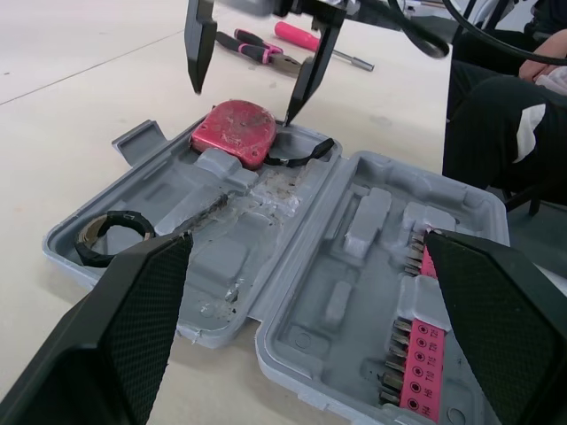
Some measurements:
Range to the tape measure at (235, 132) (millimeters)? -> About 280 mm from the camera.
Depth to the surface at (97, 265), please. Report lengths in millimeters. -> About 184 mm from the camera.
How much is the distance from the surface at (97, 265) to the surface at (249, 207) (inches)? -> 4.0 in or so.
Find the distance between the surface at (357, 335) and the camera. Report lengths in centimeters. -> 18.1 cm from the camera.
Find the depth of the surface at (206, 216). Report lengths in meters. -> Estimated at 0.227 m.
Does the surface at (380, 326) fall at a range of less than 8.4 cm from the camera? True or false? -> False.
